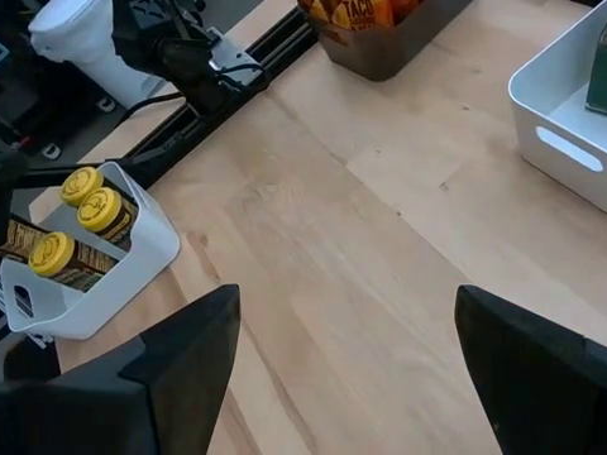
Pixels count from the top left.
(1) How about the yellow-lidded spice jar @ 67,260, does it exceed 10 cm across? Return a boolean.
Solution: False
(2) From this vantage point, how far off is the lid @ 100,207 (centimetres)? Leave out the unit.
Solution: 43.5
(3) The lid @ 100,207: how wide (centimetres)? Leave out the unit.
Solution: 5.0
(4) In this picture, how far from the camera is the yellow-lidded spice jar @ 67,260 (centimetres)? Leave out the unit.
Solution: 42.4
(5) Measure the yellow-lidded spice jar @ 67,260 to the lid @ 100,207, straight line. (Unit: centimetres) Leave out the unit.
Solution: 6.4
